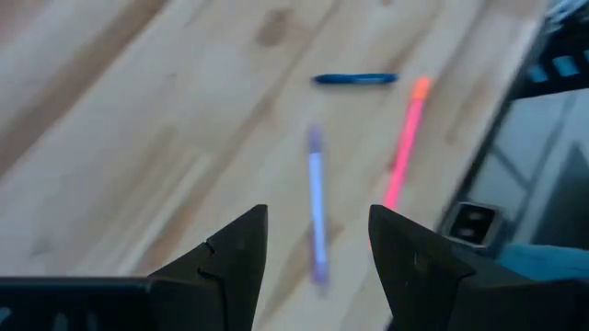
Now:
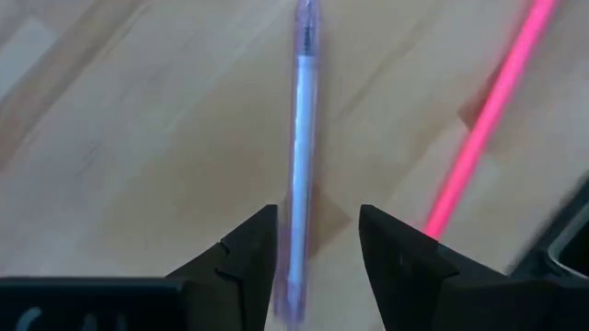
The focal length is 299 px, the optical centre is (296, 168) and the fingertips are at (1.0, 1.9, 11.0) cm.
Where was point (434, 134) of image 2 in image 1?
[375, 179]
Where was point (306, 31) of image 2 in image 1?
[314, 142]
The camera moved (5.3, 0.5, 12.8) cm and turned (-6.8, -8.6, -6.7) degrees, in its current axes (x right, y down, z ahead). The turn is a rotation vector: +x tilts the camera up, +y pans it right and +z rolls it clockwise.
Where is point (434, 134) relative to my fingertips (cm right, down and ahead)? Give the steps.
In image 1: (375, 179)
Lens distortion: small
With the camera's turn undone = (375, 179) rotated by (6.8, 8.6, 6.7) degrees = (426, 155)
Disparity in y = 155 - 134 = 21 px
Pixels from centre = 155 - 168 = -13 px
Depth = (focal length × move down - pixels from centre × move ahead) / disparity = (299 × 0.5 - (-13) × 12.8) / 21 = (149.5 - (-166.4)) / 21 = 315.9 / 21 = 15.0 cm
Right of the camera = (x - centre x) × depth / focal length = (434 - 296) × 15.0 / 299 = 6.9 cm
Down from the camera = (y - centre y) × depth / focal length = (134 - 168) × 15.0 / 299 = -1.7 cm
From the fingertips = (right, down, depth) - fingertips = (6.9, -1.7, 15.0) - (1.0, 1.9, 11.0) = (5.9, -3.6, 4.0) cm
Is that point where the fingertips would close? no
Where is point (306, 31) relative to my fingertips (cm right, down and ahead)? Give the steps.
In image 1: (314, 142)
Lens distortion: small
With the camera's turn undone = (314, 142) rotated by (6.8, 8.6, 6.7) degrees = (366, 110)
Disparity in y = 110 - 31 = 79 px
Pixels from centre = 110 - 168 = -58 px
Depth = (focal length × move down - pixels from centre × move ahead) / disparity = (299 × 0.5 - (-58) × 12.8) / 79 = (149.5 - (-742.4)) / 79 = 891.9 / 79 = 11.3 cm
Right of the camera = (x - centre x) × depth / focal length = (306 - 296) × 11.3 / 299 = 0.4 cm
Down from the camera = (y - centre y) × depth / focal length = (31 - 168) × 11.3 / 299 = -5.2 cm
From the fingertips = (right, down, depth) - fingertips = (0.4, -5.2, 11.3) - (1.0, 1.9, 11.0) = (-0.6, -7.1, 0.3) cm
Is that point where the fingertips would close? no
